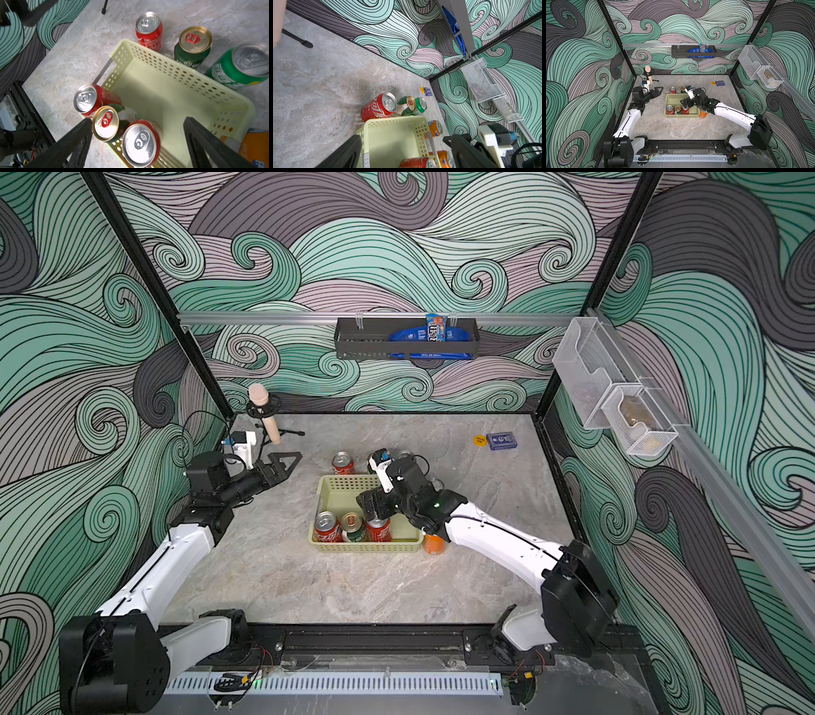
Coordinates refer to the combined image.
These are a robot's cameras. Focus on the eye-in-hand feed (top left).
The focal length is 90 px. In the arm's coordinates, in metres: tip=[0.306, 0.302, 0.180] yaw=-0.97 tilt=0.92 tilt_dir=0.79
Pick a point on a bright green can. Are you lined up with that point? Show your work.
Bright green can: pixel (247, 62)
Going straight down, the gripper lands at: (145, 134)
Error right in the image ≈ 0.162 m
Error up in the image ≈ 0.095 m
Image right, in the arm's axes = (cos(yaw), sin(yaw)) = (cos(-0.97), sin(-0.97)) = (0.565, -0.825)
Image up, in the arm's axes = (-sin(yaw), cos(yaw)) = (0.825, 0.565)
Move = error right * image right + error up * image up = 0.162 * (0.565, -0.825) + 0.095 * (0.825, 0.565) = (0.170, -0.080) m
Target = tip + move = (0.306, 0.302) + (0.170, -0.080) = (0.476, 0.222) m
Distance to move = sqrt(0.170^2 + (-0.080)^2) = 0.188 m
Lined up (within 0.02 m)? 0.188 >= 0.02, so no
